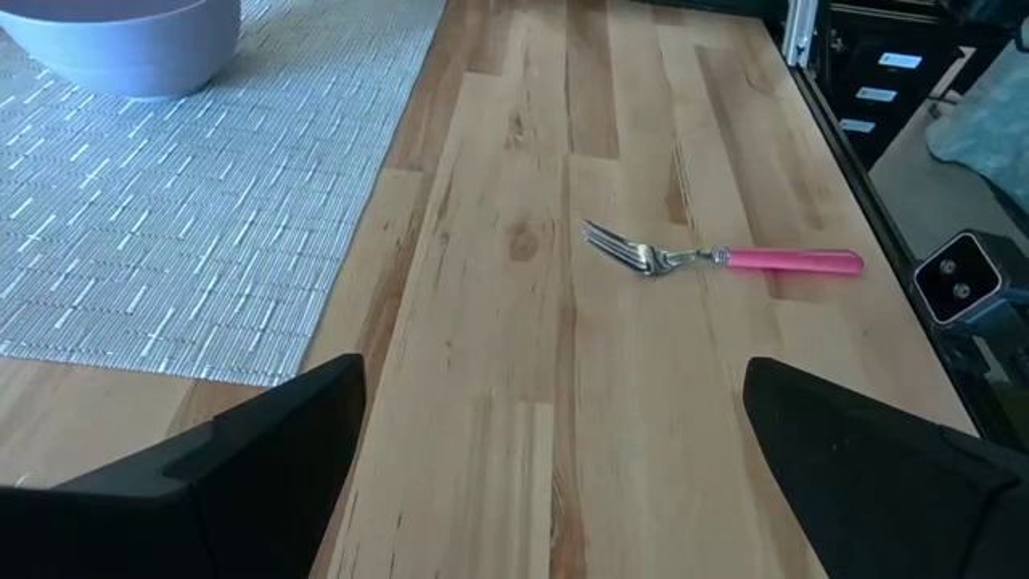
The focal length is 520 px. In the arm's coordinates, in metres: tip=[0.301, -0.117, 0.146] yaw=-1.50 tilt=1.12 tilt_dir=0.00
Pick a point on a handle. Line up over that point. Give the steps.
Handle: at (791, 259)
Going straight down, the gripper lands: below the image
Error right in the image ≈ 0.186 m
Error up in the image ≈ 0.189 m
Image right, in the arm's axes = (cos(yaw), sin(yaw)) = (cos(-1.50), sin(-1.50)) = (0.071, -0.997)
Image up, in the arm's axes = (-sin(yaw), cos(yaw)) = (0.997, 0.071)
Move = error right · image right + error up · image up = 0.186 · (0.071, -0.997) + 0.189 · (0.997, 0.071) = (0.202, -0.172) m
New position = tip + move = (0.301, -0.117) + (0.202, -0.172) = (0.503, -0.289) m
Length of the move = √(0.202² + (-0.172)²) = 0.265 m
Lined up already (within 0.02 m)? 0.265 ≥ 0.02, so no
